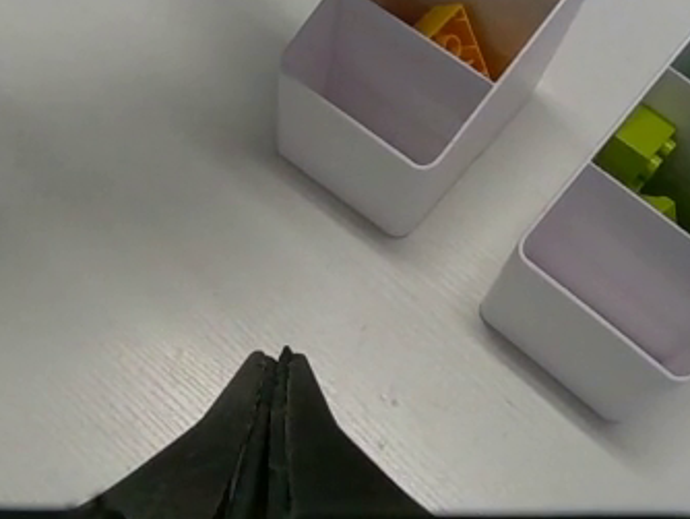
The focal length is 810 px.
The z-distance from the camera to point <403, 195> is 40.1 centimetres.
Point <36, 129> sits 44.5 centimetres from the camera.
In camera coordinates, point <137, 517> has a depth of 7.4 centimetres.
